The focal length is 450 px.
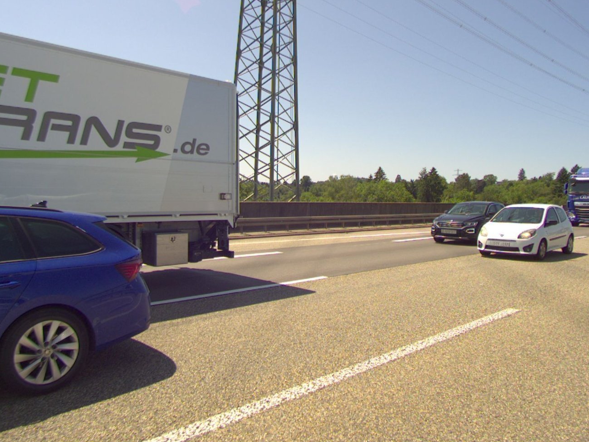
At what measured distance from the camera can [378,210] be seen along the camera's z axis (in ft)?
89.3

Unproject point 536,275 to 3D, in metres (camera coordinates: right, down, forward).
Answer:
(5.00, 1.07, 9.82)

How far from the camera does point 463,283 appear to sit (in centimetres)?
867

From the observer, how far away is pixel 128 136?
22.8ft

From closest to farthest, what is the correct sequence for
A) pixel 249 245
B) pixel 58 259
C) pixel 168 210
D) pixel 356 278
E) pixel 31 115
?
pixel 58 259 < pixel 31 115 < pixel 168 210 < pixel 356 278 < pixel 249 245

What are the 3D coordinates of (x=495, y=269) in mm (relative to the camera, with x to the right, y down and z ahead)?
(4480, 1028, 10537)

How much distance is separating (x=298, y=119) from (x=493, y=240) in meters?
42.6

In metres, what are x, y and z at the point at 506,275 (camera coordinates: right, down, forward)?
(4.37, 1.07, 9.72)

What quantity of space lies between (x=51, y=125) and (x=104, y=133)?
30.4 inches

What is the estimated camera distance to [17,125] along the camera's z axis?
5845 millimetres

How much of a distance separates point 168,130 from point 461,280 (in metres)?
6.16

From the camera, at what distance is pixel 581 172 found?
103 ft

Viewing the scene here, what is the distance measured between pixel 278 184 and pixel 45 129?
49.8m

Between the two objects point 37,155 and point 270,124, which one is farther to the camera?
point 270,124

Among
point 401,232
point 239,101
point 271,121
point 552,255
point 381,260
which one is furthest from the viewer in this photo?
point 271,121

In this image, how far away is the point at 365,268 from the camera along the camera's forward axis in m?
10.4

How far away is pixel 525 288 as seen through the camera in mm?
8269

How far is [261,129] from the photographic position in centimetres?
5597

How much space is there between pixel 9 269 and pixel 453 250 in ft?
43.3

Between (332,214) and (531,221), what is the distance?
12355 mm

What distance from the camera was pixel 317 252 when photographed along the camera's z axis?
13471mm

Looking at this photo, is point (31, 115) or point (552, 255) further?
point (552, 255)

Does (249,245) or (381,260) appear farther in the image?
(249,245)
